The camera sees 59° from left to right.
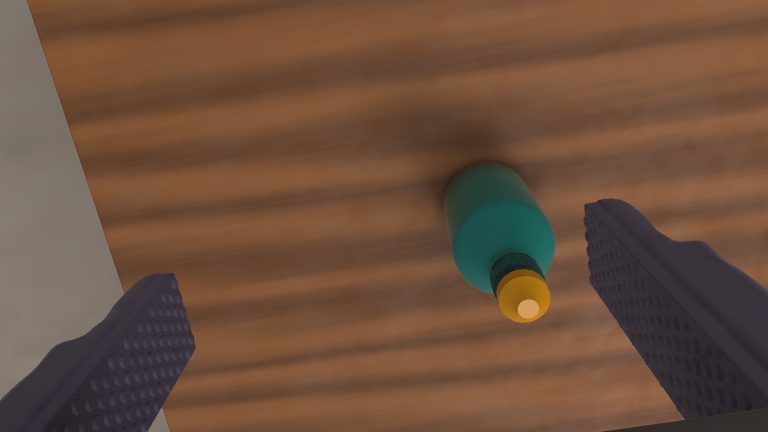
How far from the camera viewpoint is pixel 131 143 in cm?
56.2

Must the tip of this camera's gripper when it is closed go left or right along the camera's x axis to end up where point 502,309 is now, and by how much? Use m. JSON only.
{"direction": "right", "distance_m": 0.070}

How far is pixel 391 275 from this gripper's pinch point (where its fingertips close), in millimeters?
412

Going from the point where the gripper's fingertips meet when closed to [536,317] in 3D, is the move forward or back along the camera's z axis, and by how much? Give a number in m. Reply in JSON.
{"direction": "forward", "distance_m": 0.210}

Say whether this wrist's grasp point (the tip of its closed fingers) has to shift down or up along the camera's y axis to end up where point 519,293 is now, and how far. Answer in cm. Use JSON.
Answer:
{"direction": "down", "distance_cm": 2.7}

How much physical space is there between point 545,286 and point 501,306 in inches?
1.09

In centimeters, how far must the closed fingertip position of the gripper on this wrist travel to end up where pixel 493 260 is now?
26.2

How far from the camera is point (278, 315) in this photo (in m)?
0.61

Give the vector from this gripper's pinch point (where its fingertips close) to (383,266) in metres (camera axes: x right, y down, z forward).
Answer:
(0.000, 0.027, 0.408)

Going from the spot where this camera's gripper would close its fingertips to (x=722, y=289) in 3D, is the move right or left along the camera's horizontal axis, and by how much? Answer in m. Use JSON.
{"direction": "right", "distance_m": 0.059}

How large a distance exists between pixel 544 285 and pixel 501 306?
0.090ft

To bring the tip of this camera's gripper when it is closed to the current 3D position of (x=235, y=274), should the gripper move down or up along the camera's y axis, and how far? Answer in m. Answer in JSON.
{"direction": "down", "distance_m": 0.035}

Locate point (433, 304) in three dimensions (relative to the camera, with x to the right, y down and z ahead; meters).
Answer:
(0.044, 0.079, 0.603)

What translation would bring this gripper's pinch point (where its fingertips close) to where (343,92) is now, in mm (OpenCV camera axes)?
(-32, -116, 360)

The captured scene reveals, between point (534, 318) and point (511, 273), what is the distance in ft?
0.10

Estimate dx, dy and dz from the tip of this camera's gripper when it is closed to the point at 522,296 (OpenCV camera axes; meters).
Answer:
(0.079, 0.029, 0.199)

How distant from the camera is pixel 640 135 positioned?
551 millimetres

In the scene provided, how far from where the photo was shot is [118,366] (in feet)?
0.48

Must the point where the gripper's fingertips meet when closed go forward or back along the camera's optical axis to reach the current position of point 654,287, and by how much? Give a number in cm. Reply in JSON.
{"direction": "back", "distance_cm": 5.6}

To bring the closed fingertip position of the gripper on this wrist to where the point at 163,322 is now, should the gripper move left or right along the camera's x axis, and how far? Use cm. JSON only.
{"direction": "left", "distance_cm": 5.6}
